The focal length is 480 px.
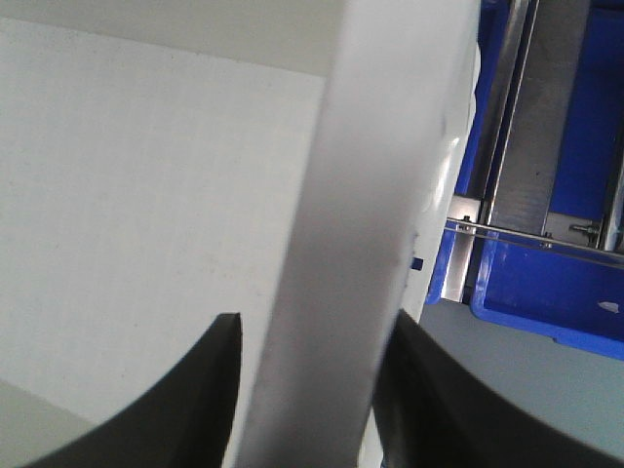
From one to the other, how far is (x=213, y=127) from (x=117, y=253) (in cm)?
10.8

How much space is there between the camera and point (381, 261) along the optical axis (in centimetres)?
8.2

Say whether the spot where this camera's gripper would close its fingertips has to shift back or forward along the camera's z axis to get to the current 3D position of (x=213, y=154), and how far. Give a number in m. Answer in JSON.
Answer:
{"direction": "forward", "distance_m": 0.186}

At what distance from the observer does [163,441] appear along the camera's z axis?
0.066 metres

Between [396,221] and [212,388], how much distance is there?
0.140ft

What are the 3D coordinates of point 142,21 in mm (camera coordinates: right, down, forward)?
(-106, -124, 306)

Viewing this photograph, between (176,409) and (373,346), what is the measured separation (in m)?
0.035

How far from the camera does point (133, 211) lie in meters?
0.324

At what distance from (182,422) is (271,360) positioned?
19mm

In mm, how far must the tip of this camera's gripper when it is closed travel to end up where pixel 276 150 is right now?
198

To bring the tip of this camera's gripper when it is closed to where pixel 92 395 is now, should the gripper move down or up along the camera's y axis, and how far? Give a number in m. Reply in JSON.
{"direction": "down", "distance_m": 0.086}

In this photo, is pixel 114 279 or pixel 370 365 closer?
pixel 370 365

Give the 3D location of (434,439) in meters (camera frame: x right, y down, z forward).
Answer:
(0.021, 0.038, 0.084)

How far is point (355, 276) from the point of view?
0.082 metres

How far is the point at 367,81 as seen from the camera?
7.9 cm

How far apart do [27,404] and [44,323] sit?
91mm

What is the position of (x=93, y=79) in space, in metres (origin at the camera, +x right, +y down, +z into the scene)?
(-0.151, -0.096, 0.336)

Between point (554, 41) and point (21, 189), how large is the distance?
1.293ft

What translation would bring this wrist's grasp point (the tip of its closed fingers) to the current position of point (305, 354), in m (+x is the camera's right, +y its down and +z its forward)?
(-0.001, -0.006, -0.036)

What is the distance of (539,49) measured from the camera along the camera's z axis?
1.152 ft

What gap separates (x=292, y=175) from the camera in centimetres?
34.7

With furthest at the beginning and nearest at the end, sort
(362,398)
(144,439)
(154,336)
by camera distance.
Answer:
(154,336)
(362,398)
(144,439)

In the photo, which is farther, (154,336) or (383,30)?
(154,336)

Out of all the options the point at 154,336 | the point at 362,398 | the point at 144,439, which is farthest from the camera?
the point at 154,336

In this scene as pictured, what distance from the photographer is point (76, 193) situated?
1.100 feet

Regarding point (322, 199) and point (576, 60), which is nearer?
point (322, 199)

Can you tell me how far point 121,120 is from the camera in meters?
0.326
